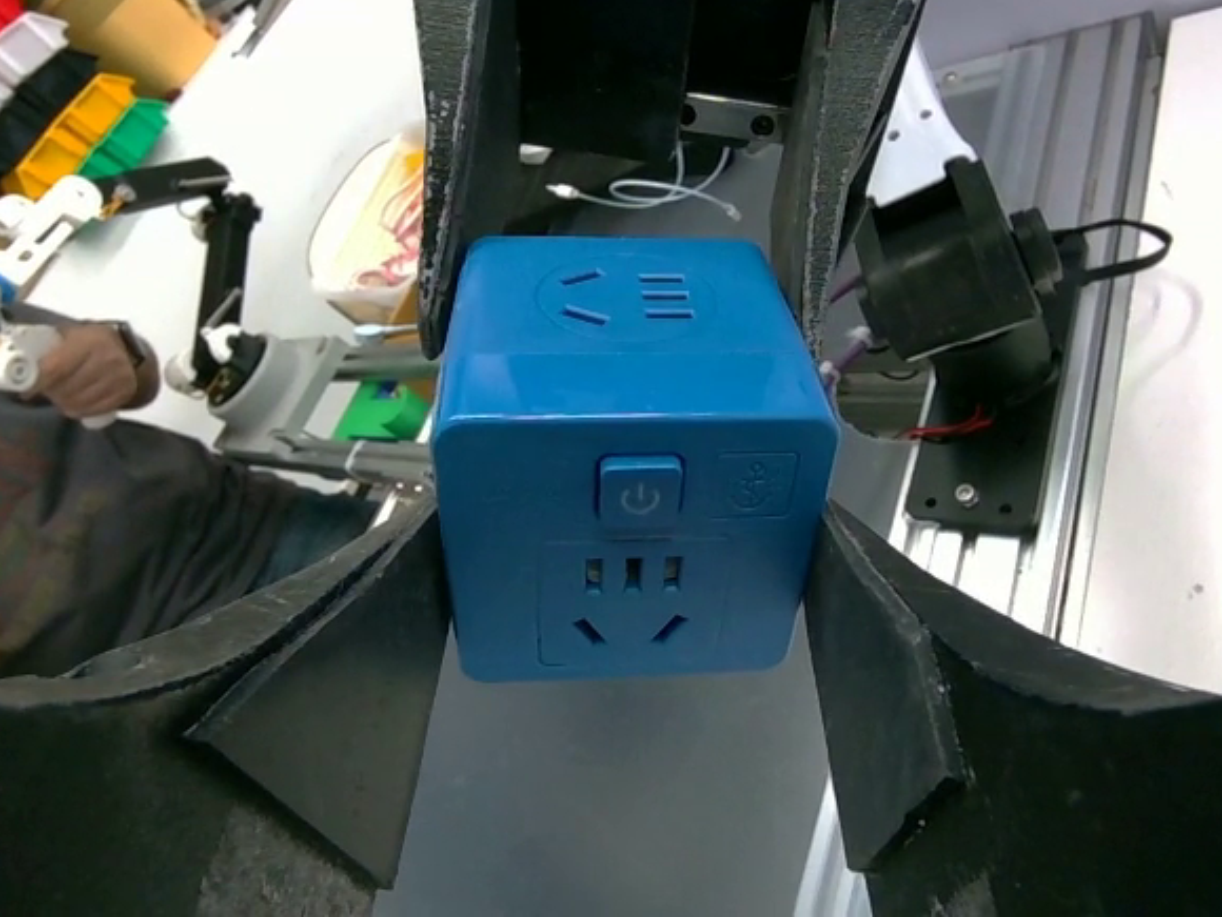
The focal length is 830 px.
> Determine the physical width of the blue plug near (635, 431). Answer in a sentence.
The estimated width of the blue plug near (635, 431) is 5.8 cm.
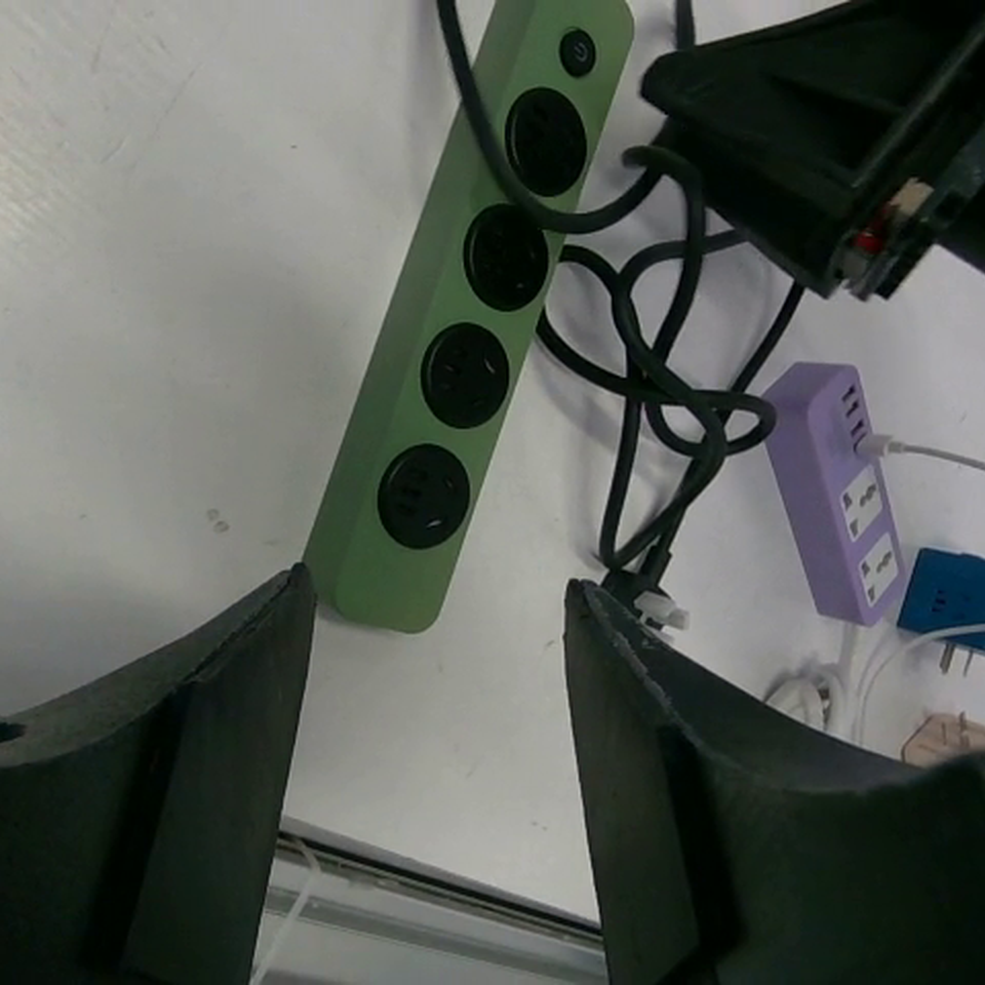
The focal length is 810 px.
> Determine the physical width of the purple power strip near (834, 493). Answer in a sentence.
The estimated width of the purple power strip near (834, 493) is 5.7 cm.
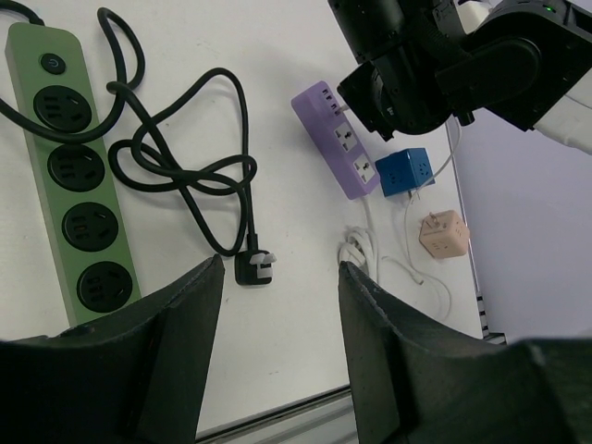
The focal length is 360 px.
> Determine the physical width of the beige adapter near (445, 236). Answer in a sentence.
The estimated width of the beige adapter near (445, 236) is 8.4 cm.
